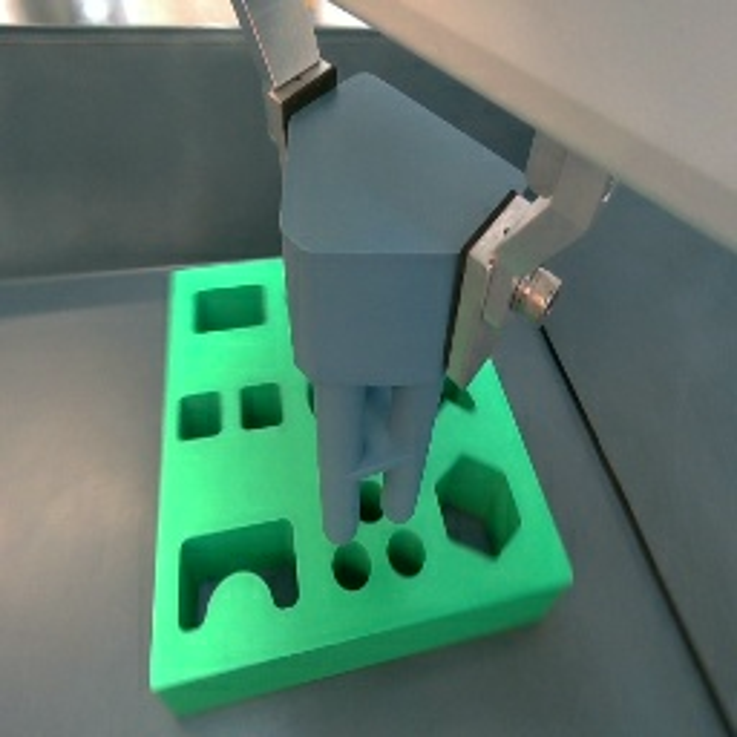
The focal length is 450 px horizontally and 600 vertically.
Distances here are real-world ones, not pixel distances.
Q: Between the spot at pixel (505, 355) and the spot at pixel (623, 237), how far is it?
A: About 0.123m.
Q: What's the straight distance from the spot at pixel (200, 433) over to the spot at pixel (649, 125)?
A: About 0.303m.
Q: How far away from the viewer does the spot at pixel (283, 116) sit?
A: About 0.138m.
